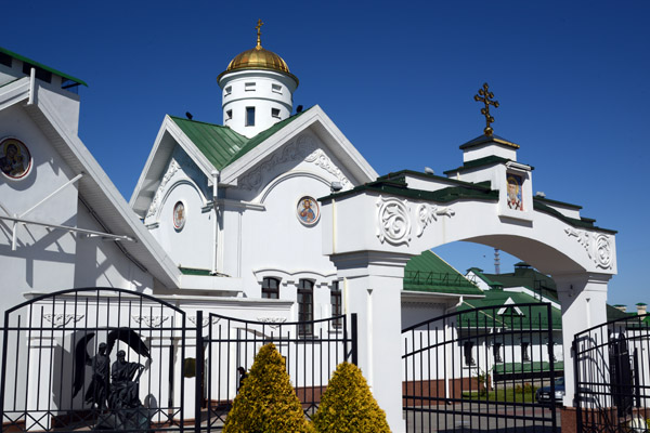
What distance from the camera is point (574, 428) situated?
38.8 feet

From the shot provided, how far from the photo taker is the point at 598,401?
10922 millimetres

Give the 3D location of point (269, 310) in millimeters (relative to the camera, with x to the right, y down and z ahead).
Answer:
(-1605, 2695, 19531)

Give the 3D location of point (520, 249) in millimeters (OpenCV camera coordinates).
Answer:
(3563, 602, 12375)

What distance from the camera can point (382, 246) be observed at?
30.6 feet

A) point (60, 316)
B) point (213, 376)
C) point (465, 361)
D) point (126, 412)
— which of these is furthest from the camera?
point (465, 361)

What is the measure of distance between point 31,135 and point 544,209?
12020mm

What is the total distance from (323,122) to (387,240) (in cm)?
1533

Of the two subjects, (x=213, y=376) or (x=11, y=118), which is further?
(x=213, y=376)

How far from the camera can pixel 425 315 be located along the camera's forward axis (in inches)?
992

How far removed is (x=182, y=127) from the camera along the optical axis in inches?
958

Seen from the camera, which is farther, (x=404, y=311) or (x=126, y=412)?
(x=404, y=311)

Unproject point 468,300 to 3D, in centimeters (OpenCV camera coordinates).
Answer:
(645, 377, 3053)

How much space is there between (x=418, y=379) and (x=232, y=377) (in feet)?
24.0

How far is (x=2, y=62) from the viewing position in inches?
646

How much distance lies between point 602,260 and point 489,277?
33.0m

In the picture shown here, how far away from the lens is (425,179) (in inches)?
415

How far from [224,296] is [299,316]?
3218 mm

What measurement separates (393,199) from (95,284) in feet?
37.8

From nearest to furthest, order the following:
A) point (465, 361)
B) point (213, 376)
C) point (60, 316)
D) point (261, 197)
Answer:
point (60, 316) < point (213, 376) < point (261, 197) < point (465, 361)

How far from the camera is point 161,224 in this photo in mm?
25891

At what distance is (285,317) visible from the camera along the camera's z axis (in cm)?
1984
